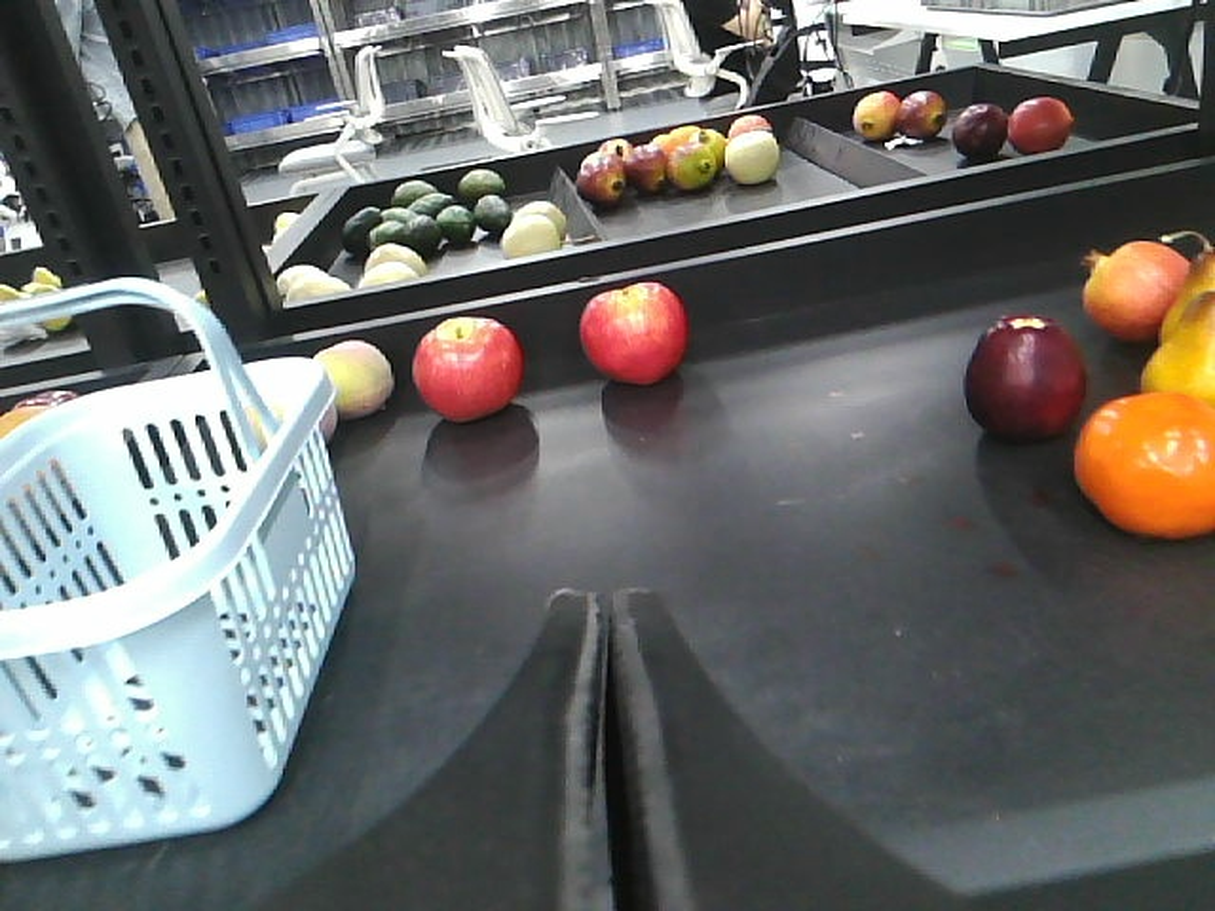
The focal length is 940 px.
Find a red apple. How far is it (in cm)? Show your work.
Location: (469, 359)
Edges: (412, 370), (523, 370)
Size in the image = 523 - 412 = 111 px
Real size ≈ 9.7 cm
Distance = focal length × real size / size in the image = 940 × 9.7 / 111 = 82.1 cm
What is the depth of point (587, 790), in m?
0.076
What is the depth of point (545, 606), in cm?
57.8
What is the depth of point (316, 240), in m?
1.426
